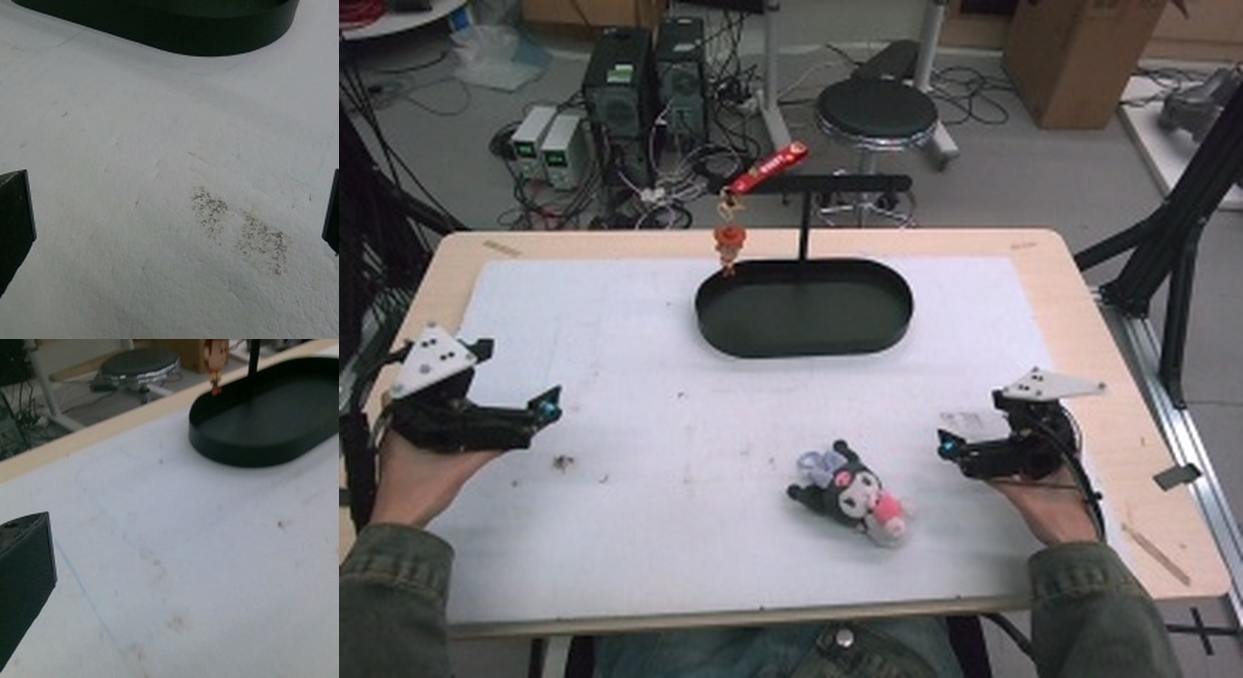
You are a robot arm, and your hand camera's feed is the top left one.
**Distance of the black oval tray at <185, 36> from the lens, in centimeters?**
21.8 centimeters

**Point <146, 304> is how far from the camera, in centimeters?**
12.7 centimeters

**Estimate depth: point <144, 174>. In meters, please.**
0.165 meters

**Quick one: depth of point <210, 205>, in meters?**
0.155 meters

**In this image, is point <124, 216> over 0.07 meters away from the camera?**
Yes

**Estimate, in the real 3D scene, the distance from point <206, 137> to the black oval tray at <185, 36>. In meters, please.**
0.085 meters

